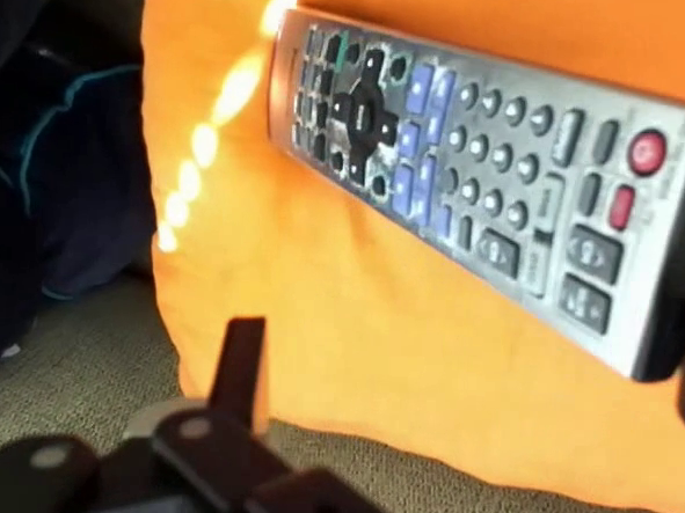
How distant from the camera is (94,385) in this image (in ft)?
1.680

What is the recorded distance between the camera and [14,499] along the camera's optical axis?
0.333 ft

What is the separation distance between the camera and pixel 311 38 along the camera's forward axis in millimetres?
265

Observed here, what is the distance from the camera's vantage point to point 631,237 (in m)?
0.153

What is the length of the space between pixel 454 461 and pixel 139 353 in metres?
0.262

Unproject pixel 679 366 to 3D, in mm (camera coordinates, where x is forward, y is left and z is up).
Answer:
(157, -61, -20)

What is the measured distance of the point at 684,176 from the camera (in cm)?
14.4

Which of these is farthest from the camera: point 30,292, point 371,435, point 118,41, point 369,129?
point 118,41

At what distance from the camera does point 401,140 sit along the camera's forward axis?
0.715ft

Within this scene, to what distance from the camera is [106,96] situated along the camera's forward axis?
51.6 centimetres

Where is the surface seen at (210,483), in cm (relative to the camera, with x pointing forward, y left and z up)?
(10.5, 1.6, -2.8)

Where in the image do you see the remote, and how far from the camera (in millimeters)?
[501,184], 185 millimeters

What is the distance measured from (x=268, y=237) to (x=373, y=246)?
0.152ft

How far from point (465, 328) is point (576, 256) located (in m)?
0.140

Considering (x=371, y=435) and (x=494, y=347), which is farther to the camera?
(x=371, y=435)

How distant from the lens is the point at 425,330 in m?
0.309

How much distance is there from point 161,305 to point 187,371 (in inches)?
1.51

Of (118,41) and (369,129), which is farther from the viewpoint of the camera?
(118,41)
